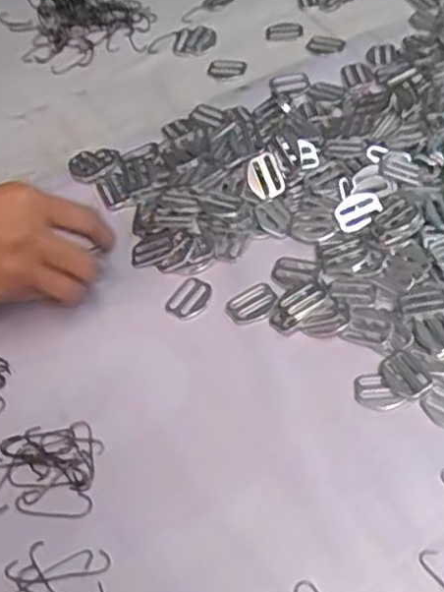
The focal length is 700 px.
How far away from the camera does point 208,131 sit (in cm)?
55.6

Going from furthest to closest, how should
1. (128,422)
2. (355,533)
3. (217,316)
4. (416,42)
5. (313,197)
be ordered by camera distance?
1. (416,42)
2. (313,197)
3. (217,316)
4. (128,422)
5. (355,533)

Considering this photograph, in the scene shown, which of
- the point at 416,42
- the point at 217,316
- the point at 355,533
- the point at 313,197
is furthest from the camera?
the point at 416,42

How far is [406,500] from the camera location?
14.33 inches

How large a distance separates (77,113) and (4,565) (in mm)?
370

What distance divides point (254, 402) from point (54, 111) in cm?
32.9

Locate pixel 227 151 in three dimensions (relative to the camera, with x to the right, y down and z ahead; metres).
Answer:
(0.005, -0.103, 0.522)

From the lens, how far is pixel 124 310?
47.1 centimetres

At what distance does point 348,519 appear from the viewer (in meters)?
0.36

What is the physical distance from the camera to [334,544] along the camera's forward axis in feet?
1.16

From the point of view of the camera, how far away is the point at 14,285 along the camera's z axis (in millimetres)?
412

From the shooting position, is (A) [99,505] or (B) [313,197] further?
(B) [313,197]

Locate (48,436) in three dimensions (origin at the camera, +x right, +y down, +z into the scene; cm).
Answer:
(-10.2, 8.3, 41.3)

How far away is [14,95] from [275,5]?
0.24 metres

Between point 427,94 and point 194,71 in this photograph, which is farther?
point 194,71

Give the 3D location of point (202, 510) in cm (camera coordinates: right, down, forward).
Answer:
(-1.1, 11.8, 37.3)

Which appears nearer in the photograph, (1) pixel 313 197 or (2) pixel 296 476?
(2) pixel 296 476

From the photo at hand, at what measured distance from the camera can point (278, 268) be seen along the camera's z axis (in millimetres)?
469

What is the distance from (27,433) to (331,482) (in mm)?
181

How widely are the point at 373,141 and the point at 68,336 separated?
0.854 ft

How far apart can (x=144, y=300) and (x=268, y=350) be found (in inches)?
3.67

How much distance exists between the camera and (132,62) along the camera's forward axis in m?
0.64

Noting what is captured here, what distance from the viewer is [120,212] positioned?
521 millimetres
